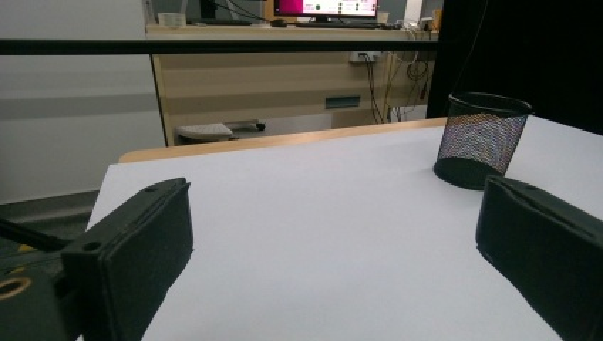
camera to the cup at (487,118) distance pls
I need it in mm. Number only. 328
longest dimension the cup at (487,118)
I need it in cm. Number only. 12.2
